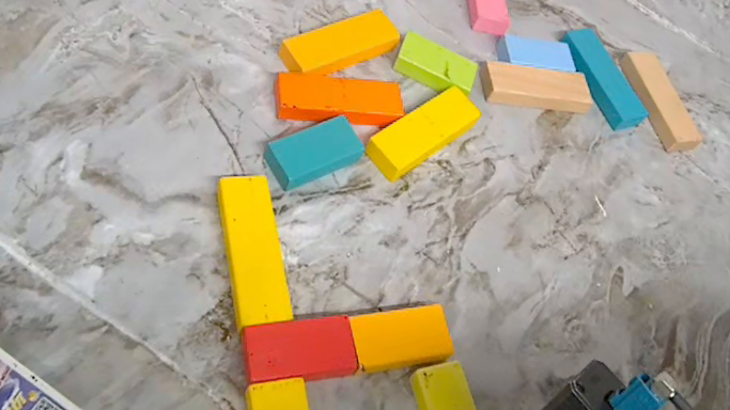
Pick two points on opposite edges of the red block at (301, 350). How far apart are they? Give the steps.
True size: about 6.0 cm
Edge pixels: (245, 357), (354, 344)
Size in pixels = sqrt((354 - 245)^2 + (357 - 344)^2) = 110 px
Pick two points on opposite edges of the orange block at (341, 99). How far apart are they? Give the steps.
True size: about 8.7 cm
Edge pixels: (277, 95), (401, 104)
Size in pixels = sqrt((401 - 277)^2 + (104 - 95)^2) = 124 px
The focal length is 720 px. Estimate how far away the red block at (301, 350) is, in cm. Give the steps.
Distance = focal length * true size / size in pixels = 720 * 6.0 / 110 = 39.3 cm
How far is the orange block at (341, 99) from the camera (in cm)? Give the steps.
Distance = focal length * true size / size in pixels = 720 * 8.7 / 124 = 50.5 cm
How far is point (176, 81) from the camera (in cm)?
47.5
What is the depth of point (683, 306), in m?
0.505
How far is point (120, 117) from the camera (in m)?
0.449
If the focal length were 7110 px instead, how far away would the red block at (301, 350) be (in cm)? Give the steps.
Distance = focal length * true size / size in pixels = 7110 * 6.0 / 110 = 387.8 cm
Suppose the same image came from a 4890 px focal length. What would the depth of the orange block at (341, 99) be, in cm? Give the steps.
Distance = focal length * true size / size in pixels = 4890 * 8.7 / 124 = 343.1 cm
